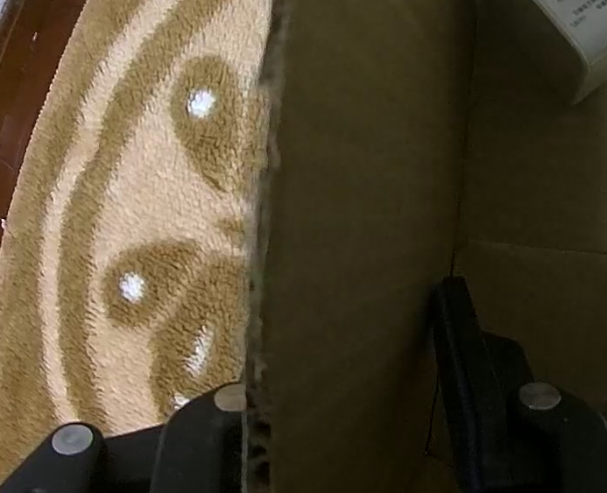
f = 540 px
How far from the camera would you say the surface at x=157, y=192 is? 199mm
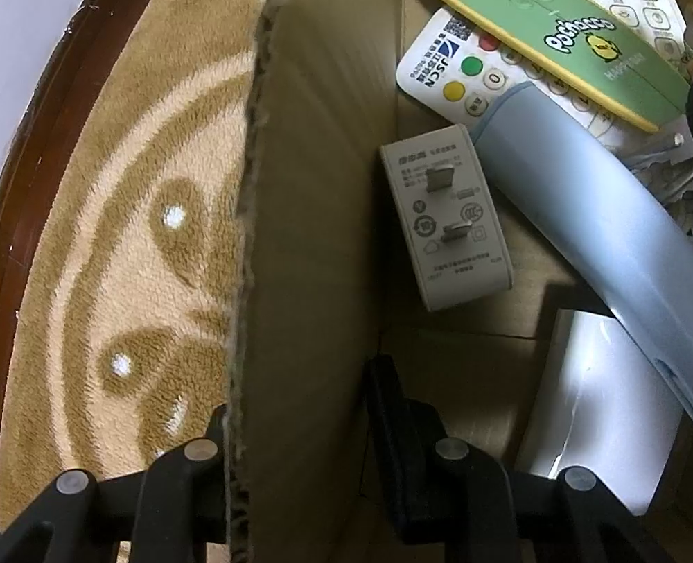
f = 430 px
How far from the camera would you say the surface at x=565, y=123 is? 90mm
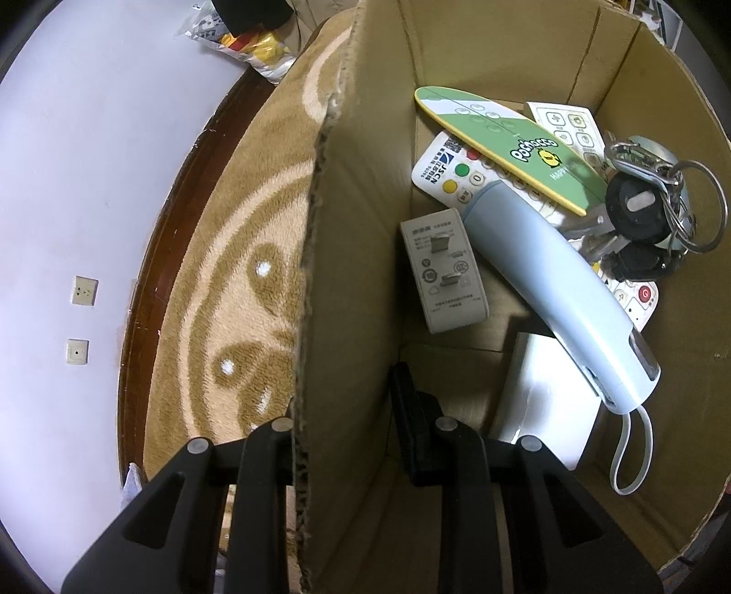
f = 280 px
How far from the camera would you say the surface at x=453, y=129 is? 115mm
